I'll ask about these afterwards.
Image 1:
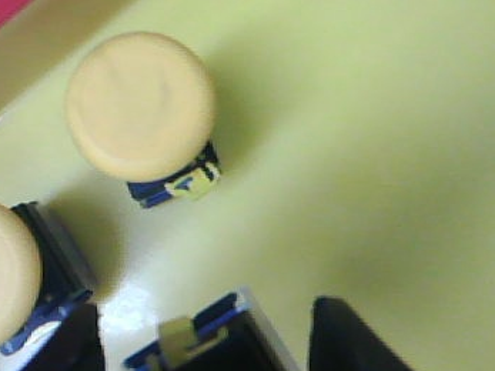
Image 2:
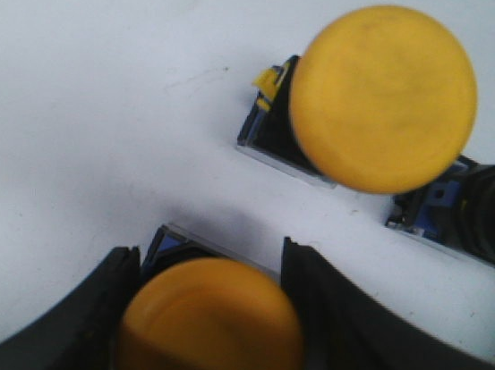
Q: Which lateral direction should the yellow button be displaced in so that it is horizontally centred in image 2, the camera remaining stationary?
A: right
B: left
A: B
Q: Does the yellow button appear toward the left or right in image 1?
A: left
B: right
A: A
